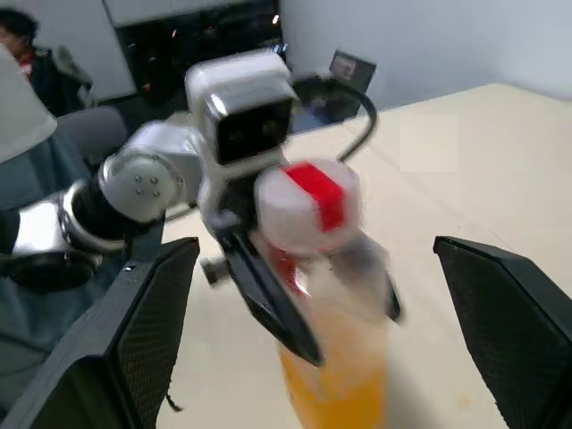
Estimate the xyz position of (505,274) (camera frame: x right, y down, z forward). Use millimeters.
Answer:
(47, 12, 73)

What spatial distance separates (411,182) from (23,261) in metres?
0.482

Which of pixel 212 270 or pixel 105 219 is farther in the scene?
pixel 105 219

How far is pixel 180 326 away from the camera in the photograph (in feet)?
0.281

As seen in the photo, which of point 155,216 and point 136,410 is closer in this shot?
point 136,410

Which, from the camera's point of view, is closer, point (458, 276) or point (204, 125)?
point (458, 276)

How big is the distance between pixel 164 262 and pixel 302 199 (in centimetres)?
6.0

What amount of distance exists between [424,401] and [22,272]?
338 millimetres

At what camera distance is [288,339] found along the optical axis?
5.27 inches

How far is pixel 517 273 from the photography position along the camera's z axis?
0.072 meters

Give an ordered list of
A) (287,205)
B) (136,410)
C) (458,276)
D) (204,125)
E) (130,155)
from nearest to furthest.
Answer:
(136,410) → (458,276) → (287,205) → (204,125) → (130,155)

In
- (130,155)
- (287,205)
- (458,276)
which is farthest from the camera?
(130,155)

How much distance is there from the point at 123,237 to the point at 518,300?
290 millimetres

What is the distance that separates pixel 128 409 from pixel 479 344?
0.249ft

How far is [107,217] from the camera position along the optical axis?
277 mm

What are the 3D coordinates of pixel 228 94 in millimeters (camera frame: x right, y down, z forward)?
(-24, -55, 158)

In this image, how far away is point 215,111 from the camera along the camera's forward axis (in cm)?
15.5

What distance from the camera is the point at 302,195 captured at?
12.7cm

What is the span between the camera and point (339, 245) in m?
0.139

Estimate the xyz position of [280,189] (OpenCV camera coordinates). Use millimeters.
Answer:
(0, -10, 134)

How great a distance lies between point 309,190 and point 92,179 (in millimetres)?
221

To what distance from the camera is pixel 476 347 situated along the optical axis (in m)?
0.083

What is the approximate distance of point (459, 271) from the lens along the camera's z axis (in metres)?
0.091
